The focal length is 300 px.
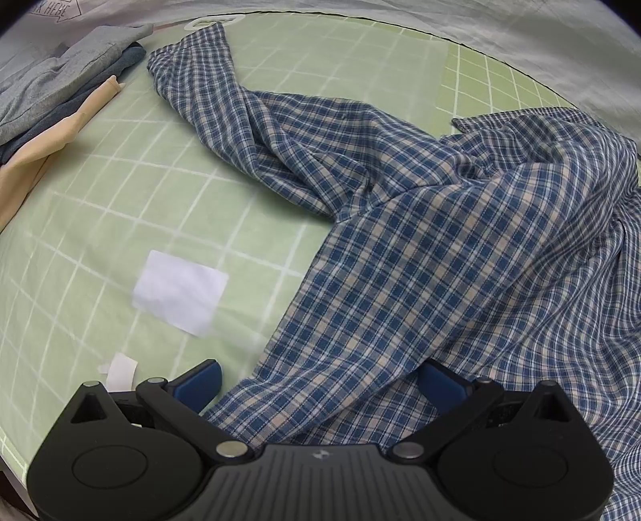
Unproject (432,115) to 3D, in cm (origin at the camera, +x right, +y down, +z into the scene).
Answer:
(8.8, -14.4, 20.0)

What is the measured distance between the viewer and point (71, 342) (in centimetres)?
14.6

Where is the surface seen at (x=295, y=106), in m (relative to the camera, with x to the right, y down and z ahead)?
(-0.020, -0.134, 0.184)

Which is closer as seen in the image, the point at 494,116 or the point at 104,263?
the point at 104,263

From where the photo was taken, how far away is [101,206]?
0.174 m

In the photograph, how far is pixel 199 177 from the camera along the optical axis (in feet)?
0.587

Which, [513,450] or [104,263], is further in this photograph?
[104,263]

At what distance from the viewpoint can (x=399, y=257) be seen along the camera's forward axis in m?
0.135

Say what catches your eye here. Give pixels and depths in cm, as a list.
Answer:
- green grid mat [120,192]: 17.7 cm

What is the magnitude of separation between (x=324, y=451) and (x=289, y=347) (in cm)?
8.2

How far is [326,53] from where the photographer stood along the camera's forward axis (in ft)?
0.738

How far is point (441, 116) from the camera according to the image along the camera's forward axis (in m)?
0.201

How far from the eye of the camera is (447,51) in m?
0.242

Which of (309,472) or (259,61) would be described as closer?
(309,472)

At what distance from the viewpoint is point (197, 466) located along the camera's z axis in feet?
0.174

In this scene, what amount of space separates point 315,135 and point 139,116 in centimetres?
17.3

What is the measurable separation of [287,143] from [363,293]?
103 mm

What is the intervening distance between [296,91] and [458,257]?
188 millimetres
